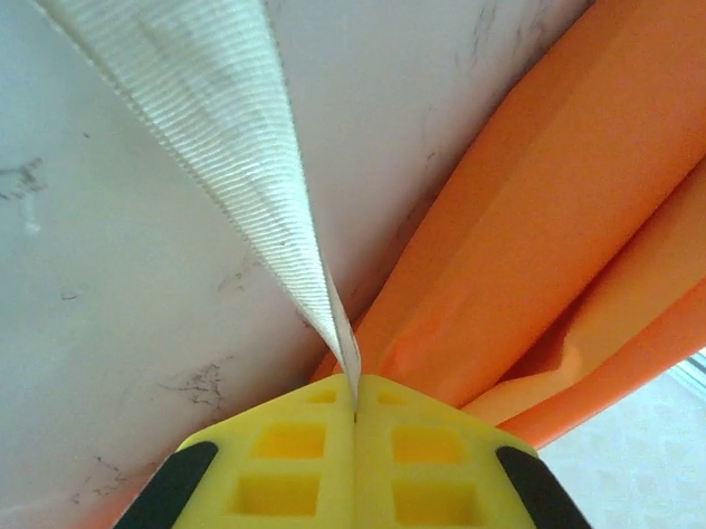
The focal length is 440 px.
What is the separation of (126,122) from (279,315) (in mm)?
82

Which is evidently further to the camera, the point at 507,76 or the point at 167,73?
the point at 507,76

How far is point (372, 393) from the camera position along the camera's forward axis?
81 mm

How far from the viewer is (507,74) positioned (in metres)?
0.133

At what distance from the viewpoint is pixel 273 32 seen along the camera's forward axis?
7.2cm

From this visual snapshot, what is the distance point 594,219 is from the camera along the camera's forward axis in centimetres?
13.1

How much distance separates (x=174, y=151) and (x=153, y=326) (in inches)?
1.92

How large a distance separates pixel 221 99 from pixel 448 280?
83 millimetres

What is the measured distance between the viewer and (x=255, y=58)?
0.062 m

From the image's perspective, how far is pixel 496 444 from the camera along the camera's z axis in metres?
0.065

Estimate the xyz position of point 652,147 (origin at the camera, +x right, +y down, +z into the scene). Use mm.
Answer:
(87, -34, 125)

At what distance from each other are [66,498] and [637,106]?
19.5 centimetres

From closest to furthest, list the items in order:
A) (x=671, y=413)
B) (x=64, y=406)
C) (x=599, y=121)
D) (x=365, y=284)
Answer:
(x=64, y=406) → (x=599, y=121) → (x=365, y=284) → (x=671, y=413)

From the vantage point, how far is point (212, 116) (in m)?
0.065

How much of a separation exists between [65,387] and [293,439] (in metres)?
0.057

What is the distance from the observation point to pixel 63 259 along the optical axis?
7.4cm

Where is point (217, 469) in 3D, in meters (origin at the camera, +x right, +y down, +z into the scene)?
(-0.018, 0.028, 0.059)

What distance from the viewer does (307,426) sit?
0.235 ft

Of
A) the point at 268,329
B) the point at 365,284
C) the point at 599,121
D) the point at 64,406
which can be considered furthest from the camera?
the point at 365,284

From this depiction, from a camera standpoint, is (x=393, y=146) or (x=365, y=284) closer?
(x=393, y=146)

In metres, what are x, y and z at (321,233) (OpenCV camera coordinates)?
(-0.009, -0.009, 0.122)

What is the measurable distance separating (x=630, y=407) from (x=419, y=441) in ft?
2.386
